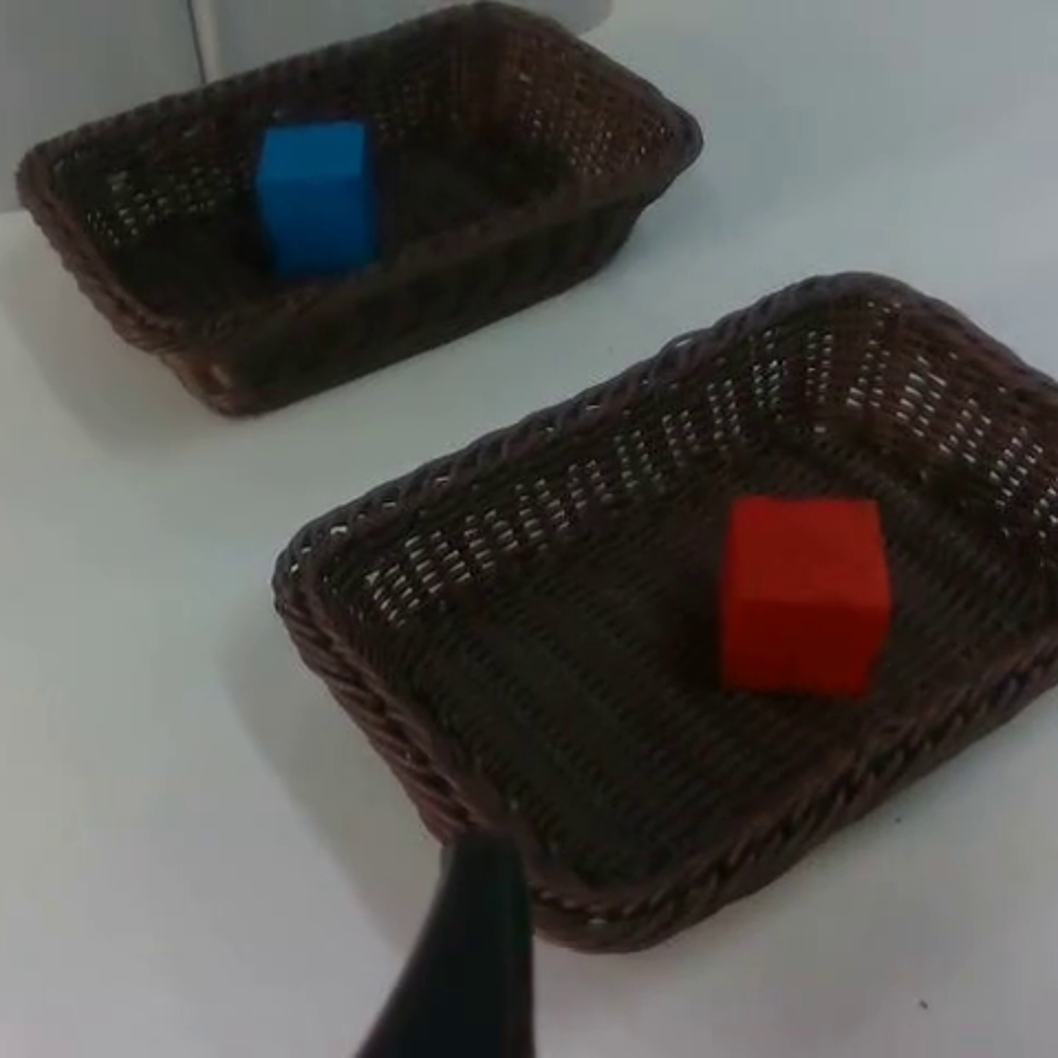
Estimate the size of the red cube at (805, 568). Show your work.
Physical size: about 6.6 cm
Edge pixels: (802, 690), (808, 500)
Size in the image = sqrt((808 - 802)^2 + (690 - 500)^2) = 190 px
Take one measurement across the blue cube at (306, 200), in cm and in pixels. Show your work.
Physical size: about 5.4 cm
Edge pixels: (259, 204), (376, 195)
Size in the image = sqrt((376 - 259)^2 + (204 - 195)^2) = 117 px
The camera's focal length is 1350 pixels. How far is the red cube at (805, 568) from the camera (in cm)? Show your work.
Distance from the camera = focal length * physical size / size in the image = 1350 * 6.6 / 190 = 46.9 cm
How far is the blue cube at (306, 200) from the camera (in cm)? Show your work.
Distance from the camera = focal length * physical size / size in the image = 1350 * 5.4 / 117 = 62.3 cm
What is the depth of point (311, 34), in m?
0.778
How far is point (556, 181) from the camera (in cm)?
70.3
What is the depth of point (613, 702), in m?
0.482
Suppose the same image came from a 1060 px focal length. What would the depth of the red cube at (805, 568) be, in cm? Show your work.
Distance from the camera = focal length * physical size / size in the image = 1060 * 6.6 / 190 = 36.8 cm
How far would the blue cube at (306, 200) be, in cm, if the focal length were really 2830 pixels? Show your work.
Distance from the camera = focal length * physical size / size in the image = 2830 * 5.4 / 117 = 130.6 cm
